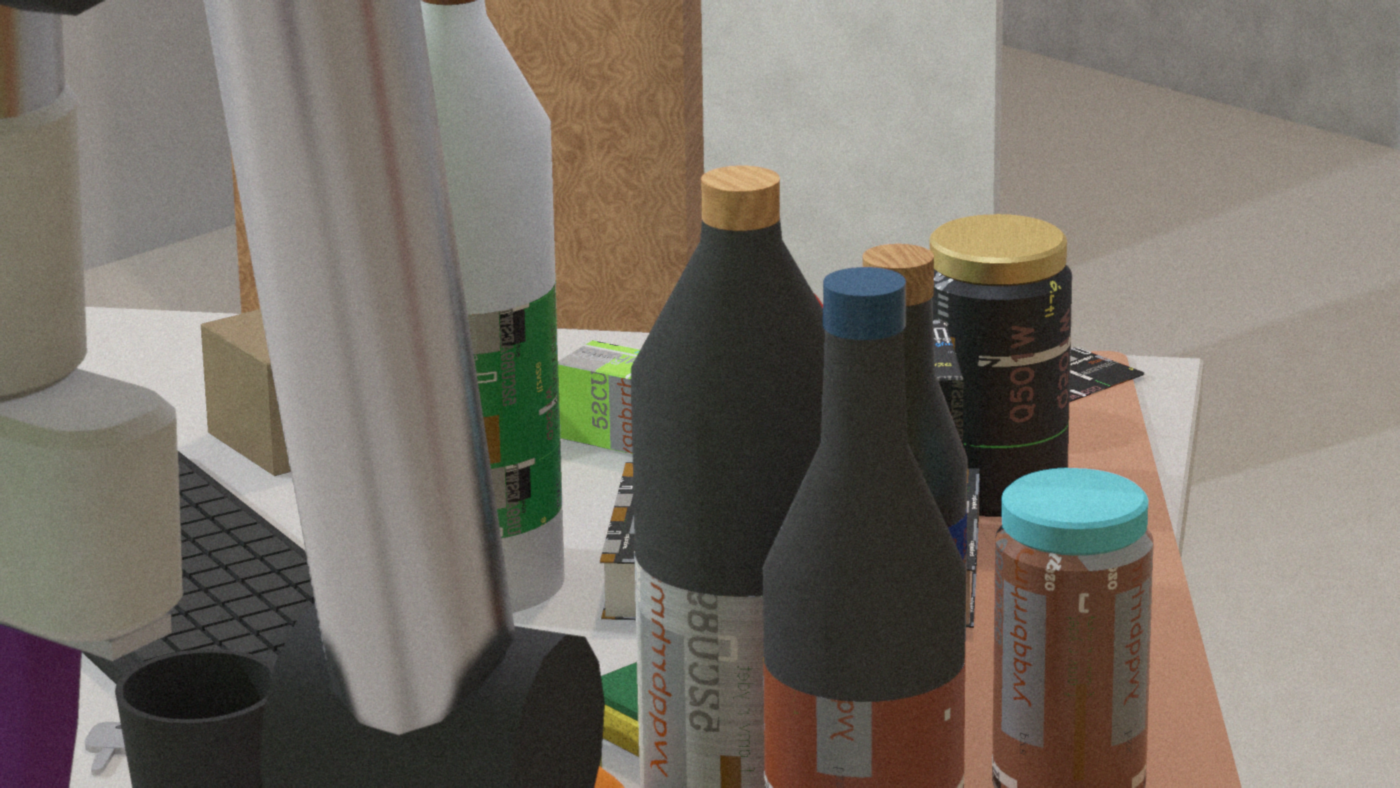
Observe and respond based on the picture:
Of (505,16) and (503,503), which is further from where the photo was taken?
(505,16)

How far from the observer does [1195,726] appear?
1.742m

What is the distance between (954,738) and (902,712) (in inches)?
1.31

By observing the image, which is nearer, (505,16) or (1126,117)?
(505,16)

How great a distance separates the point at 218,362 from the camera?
80.73 inches

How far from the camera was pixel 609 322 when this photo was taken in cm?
420.6

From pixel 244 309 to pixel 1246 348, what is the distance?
1113 mm

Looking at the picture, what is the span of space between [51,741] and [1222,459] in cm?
309.1

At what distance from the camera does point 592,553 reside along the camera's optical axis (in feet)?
6.336

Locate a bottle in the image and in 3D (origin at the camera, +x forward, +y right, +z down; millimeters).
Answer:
(718, 481), at (1493, 7, 33)

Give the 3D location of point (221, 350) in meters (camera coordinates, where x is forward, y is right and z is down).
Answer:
(2.044, -0.251, -0.023)

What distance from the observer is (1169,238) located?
15.404 ft

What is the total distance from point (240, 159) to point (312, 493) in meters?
0.128

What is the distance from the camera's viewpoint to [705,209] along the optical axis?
4.889 feet

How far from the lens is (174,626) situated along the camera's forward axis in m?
1.821

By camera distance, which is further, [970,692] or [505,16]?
[505,16]

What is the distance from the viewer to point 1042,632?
5.329ft

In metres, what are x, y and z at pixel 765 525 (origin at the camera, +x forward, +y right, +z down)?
(1.500, 0.025, 0.051)
